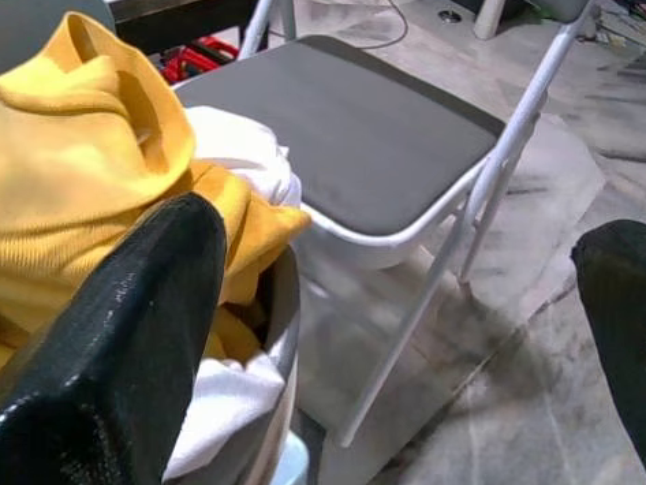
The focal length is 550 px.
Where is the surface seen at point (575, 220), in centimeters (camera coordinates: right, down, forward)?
(58.6, -5.0, 125.3)

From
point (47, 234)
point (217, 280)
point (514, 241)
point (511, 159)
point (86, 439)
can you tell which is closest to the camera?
point (86, 439)

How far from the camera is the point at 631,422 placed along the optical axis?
0.278ft

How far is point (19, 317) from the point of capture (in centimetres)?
19.8

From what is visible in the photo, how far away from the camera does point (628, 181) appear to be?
1.371 metres

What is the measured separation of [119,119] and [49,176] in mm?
69

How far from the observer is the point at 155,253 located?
0.078 meters

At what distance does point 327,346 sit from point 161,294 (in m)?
0.922

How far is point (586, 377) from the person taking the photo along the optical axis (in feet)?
3.211

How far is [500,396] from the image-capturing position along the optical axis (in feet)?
3.083

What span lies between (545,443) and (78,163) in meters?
0.891

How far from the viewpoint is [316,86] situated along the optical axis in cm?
78.9

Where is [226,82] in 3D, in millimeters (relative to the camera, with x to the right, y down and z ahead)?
(-132, -219, 766)

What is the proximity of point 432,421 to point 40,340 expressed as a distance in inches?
35.69

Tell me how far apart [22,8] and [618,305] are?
1.489 feet

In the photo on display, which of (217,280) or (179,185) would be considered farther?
(179,185)

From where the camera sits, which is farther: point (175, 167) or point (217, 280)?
point (175, 167)

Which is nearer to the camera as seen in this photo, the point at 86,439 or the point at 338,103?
the point at 86,439

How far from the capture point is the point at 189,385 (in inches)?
3.58

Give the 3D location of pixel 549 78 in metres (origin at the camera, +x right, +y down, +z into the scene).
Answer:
(0.269, -0.194, 0.640)

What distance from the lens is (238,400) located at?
229 mm

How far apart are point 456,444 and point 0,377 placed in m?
0.906

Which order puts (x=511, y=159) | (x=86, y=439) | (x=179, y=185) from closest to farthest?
(x=86, y=439) → (x=179, y=185) → (x=511, y=159)
